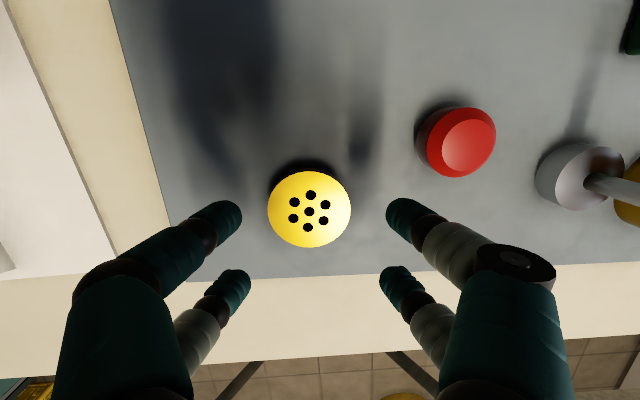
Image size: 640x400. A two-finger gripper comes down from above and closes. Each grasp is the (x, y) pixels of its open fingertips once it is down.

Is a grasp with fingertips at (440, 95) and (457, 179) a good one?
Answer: Yes

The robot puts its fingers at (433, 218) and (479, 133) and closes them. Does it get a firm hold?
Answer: No

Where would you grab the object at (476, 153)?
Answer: [[426, 184], [470, 88]]

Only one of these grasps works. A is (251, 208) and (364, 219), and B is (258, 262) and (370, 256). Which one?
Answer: A

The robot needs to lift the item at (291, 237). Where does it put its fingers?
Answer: [[256, 203], [363, 204]]

